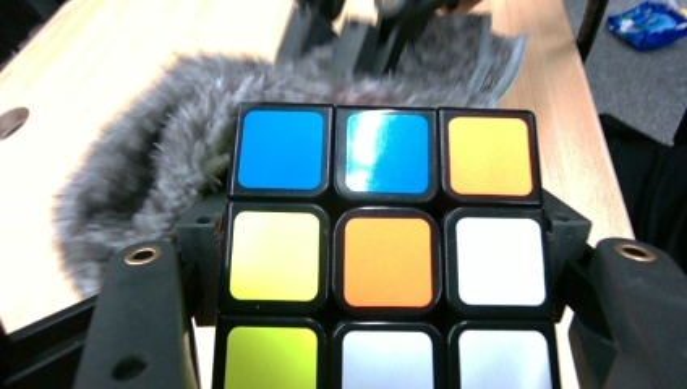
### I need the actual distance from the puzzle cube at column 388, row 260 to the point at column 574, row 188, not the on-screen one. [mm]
171 millimeters

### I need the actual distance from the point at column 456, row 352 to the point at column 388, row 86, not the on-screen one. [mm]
74 millimeters

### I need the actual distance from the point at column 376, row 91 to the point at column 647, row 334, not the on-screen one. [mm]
81 millimeters

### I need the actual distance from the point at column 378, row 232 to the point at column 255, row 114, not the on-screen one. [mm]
37 millimeters

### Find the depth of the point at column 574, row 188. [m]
0.193 meters

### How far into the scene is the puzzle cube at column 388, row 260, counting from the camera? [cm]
7.1 centimeters

